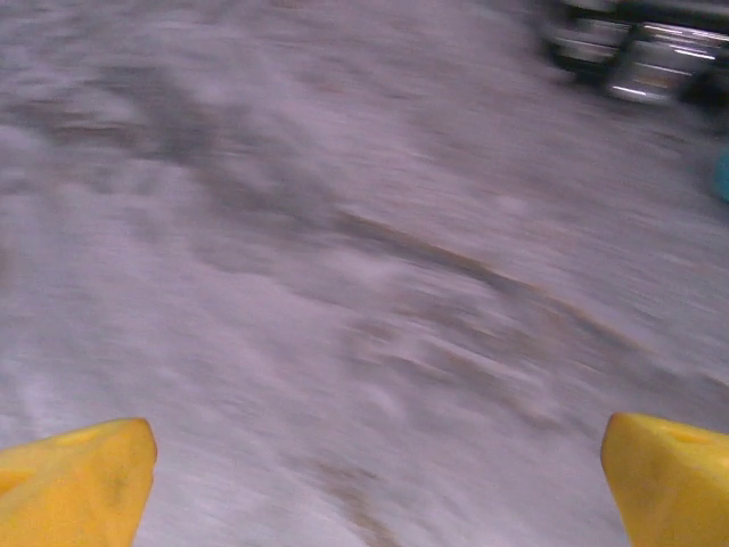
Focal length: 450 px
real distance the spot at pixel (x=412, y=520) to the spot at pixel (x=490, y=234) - 13.6 centimeters
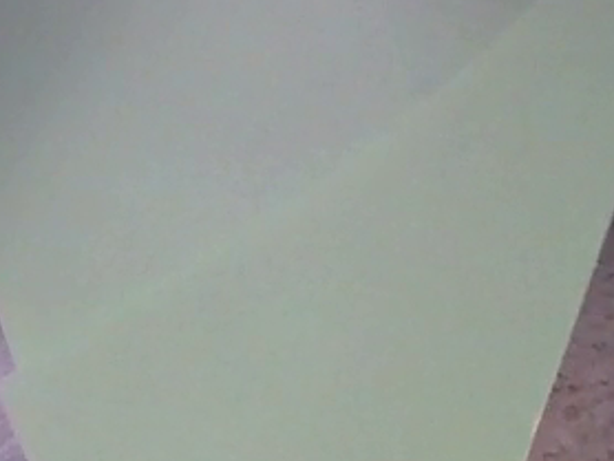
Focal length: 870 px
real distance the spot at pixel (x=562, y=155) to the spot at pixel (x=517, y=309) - 1.9 centimeters
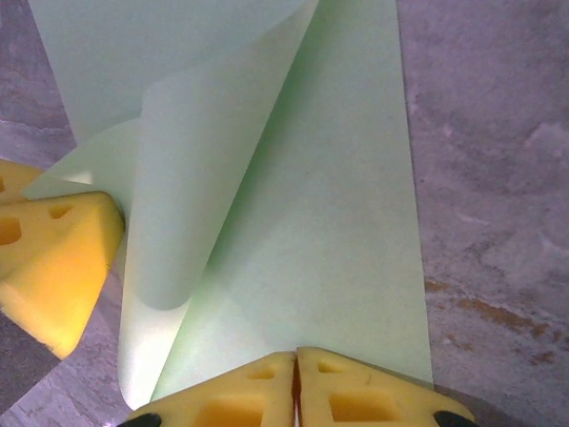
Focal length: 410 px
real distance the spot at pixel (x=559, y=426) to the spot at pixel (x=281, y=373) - 4.6 centimeters
